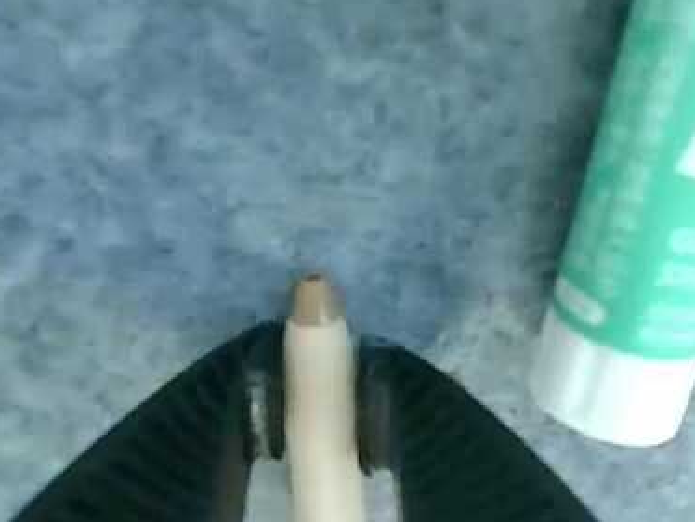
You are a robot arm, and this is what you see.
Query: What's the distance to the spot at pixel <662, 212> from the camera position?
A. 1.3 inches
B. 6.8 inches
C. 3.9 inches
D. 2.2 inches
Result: C
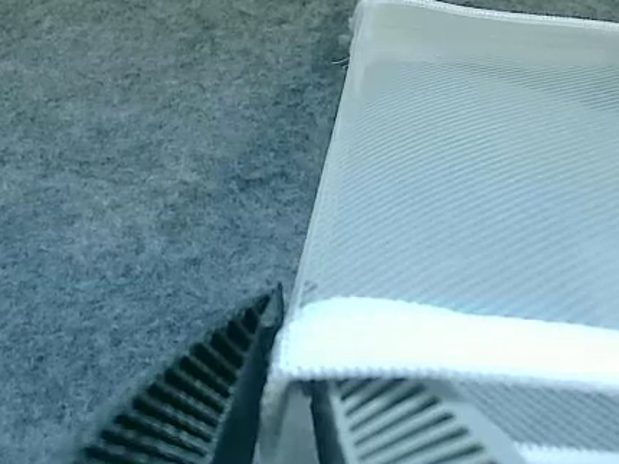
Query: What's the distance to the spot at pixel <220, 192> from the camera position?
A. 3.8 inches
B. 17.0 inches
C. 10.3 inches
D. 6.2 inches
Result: C
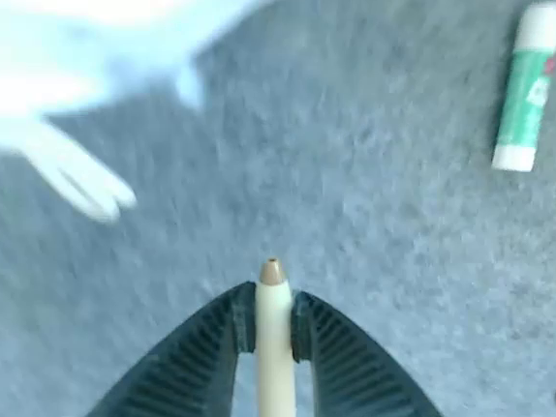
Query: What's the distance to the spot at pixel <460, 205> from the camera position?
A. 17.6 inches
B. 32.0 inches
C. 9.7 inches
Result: C
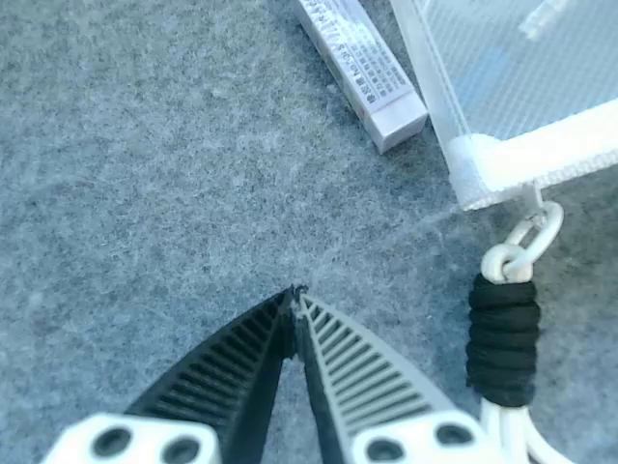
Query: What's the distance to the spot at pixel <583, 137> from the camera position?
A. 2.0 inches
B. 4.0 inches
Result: B
